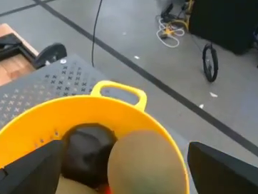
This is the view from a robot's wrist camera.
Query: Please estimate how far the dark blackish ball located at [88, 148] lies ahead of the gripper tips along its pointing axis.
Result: 70 mm
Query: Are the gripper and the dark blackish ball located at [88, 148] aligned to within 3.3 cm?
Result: No
